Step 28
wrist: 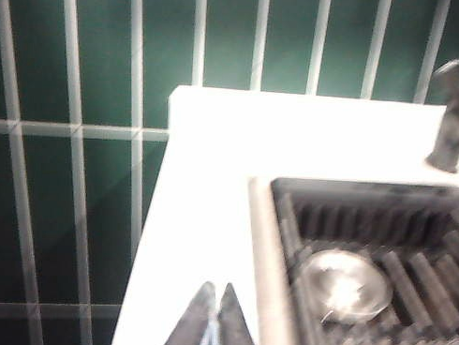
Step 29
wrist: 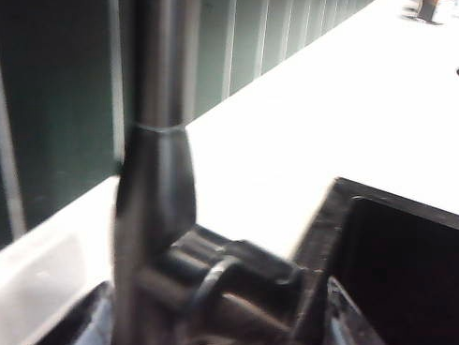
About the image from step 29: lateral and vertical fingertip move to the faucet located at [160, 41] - Left 2.8 centimetres and up 3.1 centimetres.
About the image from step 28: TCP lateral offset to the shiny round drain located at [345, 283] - Right 8.7 centimetres.
